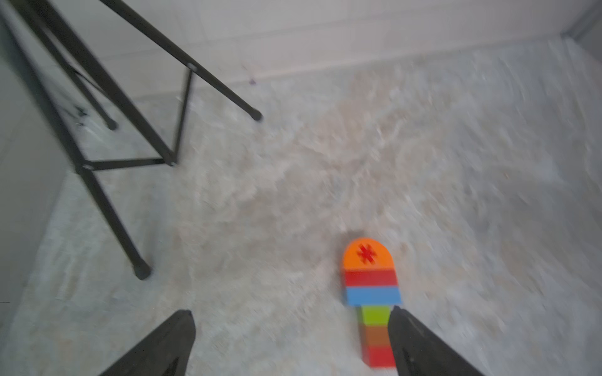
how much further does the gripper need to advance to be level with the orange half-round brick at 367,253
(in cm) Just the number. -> 15.2
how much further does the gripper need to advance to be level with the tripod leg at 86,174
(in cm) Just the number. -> 15.1
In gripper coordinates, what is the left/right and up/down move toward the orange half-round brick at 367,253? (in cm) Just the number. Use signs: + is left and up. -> (-9.7, -9.8)
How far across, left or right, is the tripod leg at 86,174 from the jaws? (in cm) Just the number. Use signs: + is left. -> +22.2
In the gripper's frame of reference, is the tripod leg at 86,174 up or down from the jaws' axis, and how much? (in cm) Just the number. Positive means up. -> +0.8
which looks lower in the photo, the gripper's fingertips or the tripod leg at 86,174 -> the gripper's fingertips
